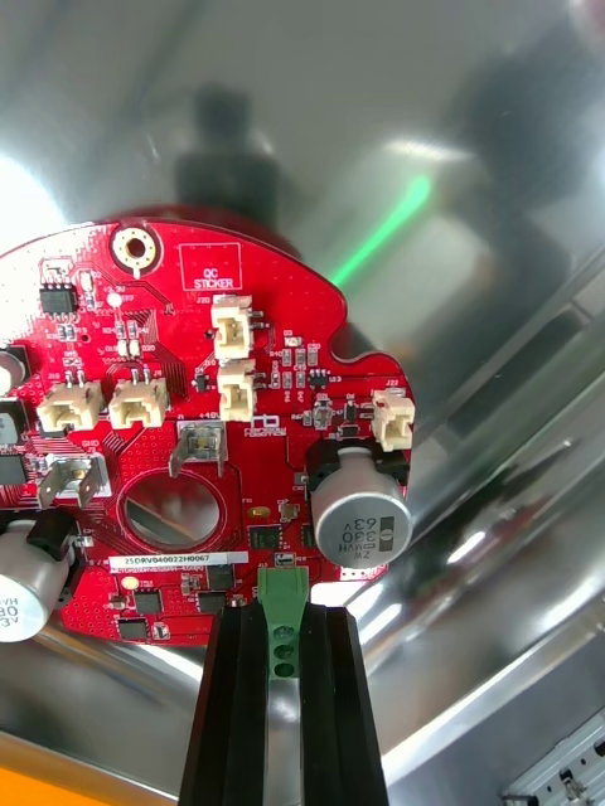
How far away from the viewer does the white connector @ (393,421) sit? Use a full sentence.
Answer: The image puts the white connector @ (393,421) at a depth of 3.8 in.
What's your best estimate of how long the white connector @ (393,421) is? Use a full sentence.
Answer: The maximum extent of the white connector @ (393,421) is roughly 0.4 in.
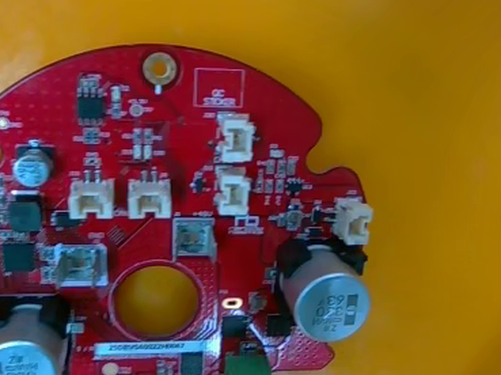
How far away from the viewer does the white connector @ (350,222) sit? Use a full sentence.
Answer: The image puts the white connector @ (350,222) at a depth of 4.3 in.
